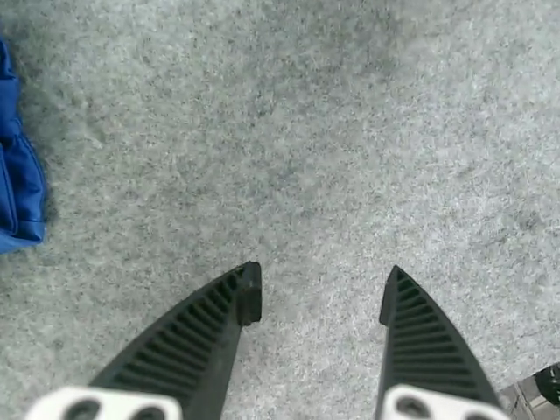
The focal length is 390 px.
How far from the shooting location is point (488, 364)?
0.859 ft

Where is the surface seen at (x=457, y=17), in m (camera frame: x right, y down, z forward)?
(0.092, -0.106, 0.217)

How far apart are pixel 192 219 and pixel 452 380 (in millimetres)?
174

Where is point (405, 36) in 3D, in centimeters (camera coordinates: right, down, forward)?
(6.4, -9.5, 21.7)

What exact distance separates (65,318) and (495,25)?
299 mm

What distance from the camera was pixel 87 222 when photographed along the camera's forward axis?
0.735ft

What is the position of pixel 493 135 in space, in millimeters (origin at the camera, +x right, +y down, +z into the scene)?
(120, -44, 232)

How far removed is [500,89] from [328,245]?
0.133 m

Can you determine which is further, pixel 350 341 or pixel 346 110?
pixel 350 341

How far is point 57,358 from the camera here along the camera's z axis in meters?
0.240

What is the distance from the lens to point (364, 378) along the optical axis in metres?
0.258

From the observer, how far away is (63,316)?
23.5cm

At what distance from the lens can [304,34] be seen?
0.697 ft

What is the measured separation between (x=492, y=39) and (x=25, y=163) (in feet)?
0.855

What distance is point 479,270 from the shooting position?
24.8 centimetres

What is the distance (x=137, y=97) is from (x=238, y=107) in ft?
0.176

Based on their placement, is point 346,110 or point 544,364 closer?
point 346,110

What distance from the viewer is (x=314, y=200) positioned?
0.758 feet

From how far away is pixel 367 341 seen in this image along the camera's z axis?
252 millimetres

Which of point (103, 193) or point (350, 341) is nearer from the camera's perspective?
point (103, 193)

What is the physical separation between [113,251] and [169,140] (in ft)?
0.238
